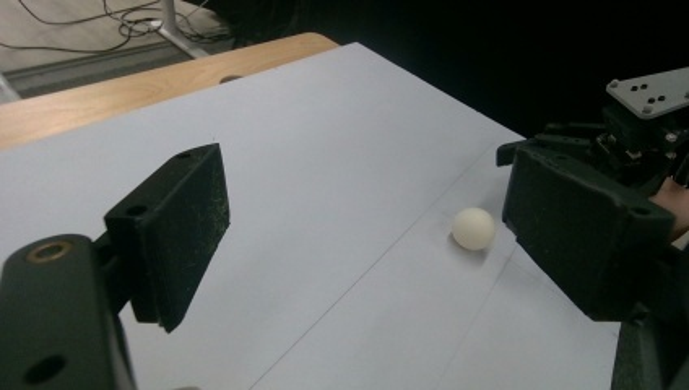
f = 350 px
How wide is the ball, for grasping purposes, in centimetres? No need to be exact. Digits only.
4
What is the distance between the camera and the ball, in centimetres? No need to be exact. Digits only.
32
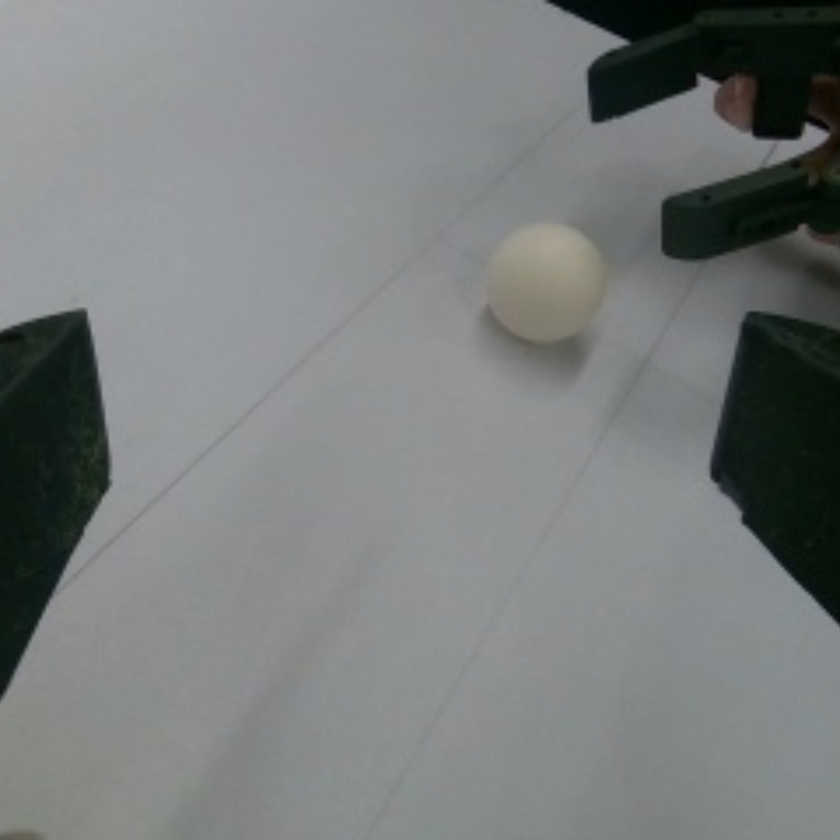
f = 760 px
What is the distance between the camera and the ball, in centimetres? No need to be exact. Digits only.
24
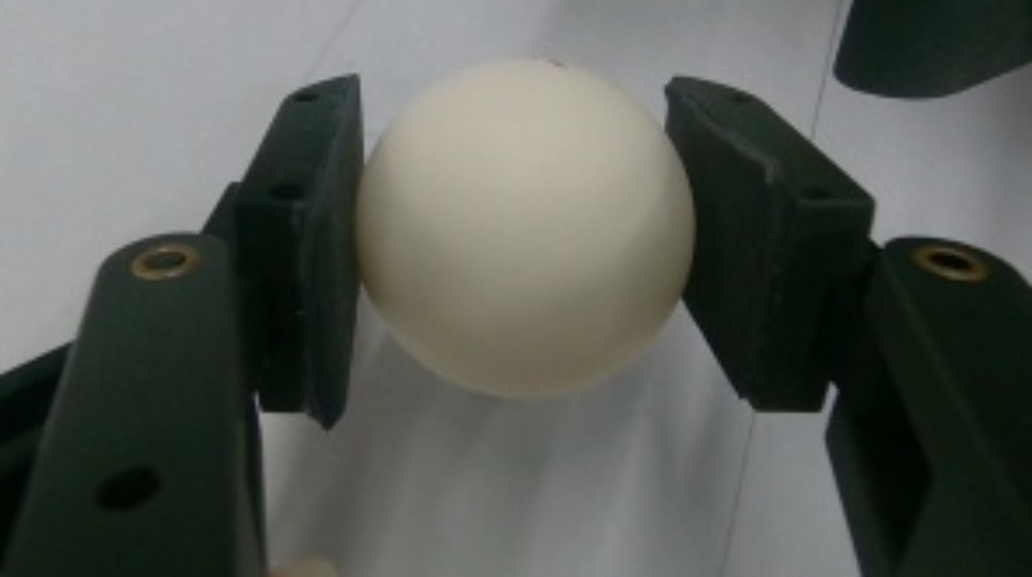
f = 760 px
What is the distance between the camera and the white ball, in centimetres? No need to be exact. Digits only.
7
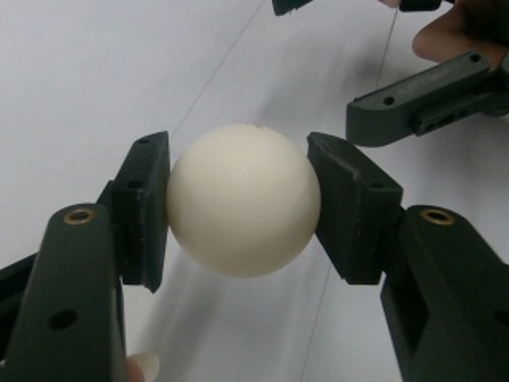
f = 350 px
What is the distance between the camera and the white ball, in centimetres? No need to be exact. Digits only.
7
